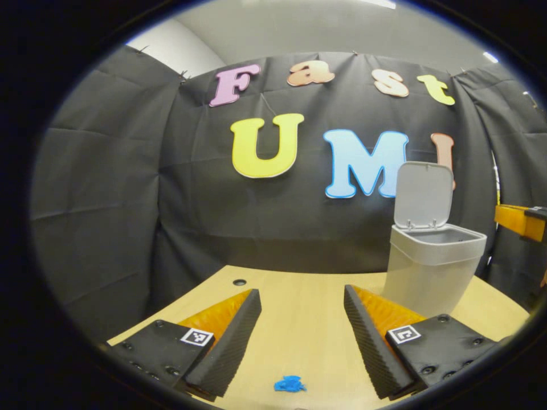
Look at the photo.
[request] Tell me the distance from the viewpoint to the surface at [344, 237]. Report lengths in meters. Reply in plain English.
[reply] Maybe 0.746 m.
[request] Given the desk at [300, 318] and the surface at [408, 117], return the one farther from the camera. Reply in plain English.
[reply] I'd go with the surface at [408, 117].
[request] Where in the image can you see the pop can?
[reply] I don't see any pop can in this image.
